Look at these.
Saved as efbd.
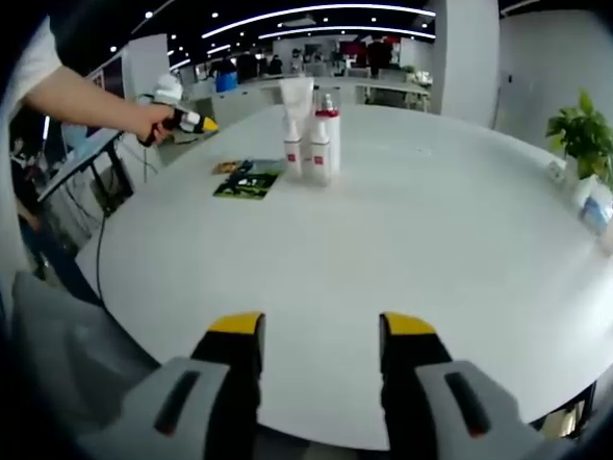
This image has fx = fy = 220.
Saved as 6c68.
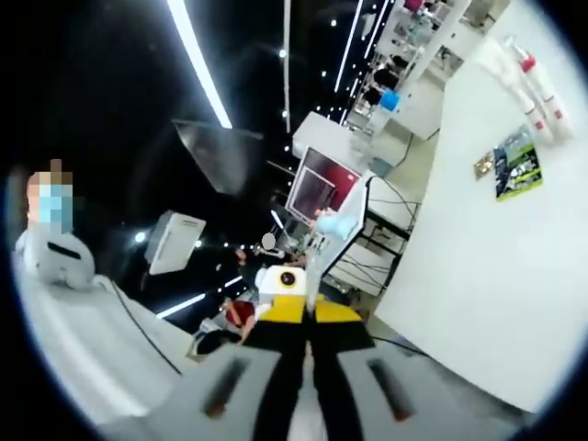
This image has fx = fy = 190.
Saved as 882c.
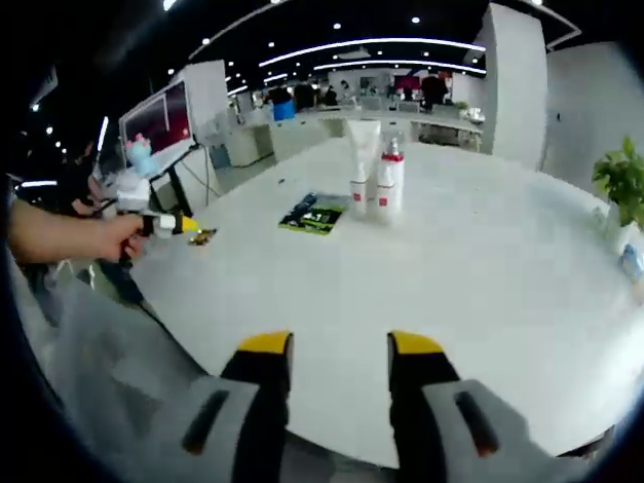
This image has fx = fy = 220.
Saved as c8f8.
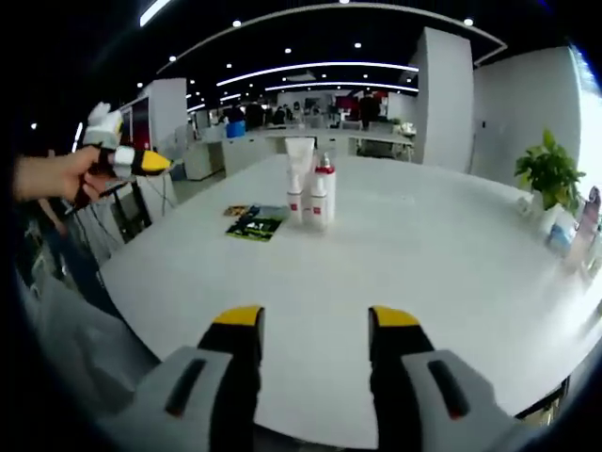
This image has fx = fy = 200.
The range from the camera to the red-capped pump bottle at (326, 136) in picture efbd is 0.329 m.
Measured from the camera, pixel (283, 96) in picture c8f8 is 5.103 m away.
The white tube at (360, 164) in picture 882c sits 0.363 m from the camera.
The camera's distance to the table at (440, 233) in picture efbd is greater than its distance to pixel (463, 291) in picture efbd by 0.073 m.
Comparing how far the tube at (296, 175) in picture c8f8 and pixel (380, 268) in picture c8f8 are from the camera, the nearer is pixel (380, 268) in picture c8f8.
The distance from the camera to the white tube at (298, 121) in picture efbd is 0.336 m.
